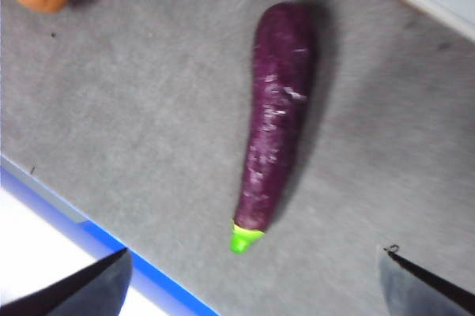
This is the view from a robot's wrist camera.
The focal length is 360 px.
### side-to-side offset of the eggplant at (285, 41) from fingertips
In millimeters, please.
It comes to 16 mm to the right.

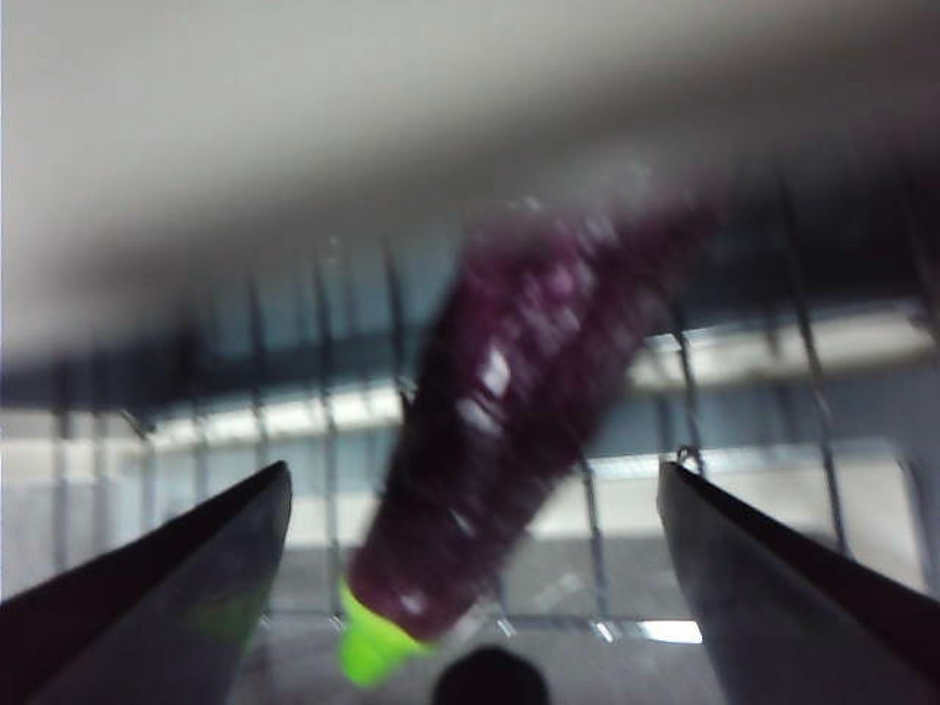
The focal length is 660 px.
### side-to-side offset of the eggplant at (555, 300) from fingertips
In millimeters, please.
It comes to 12 mm to the right.

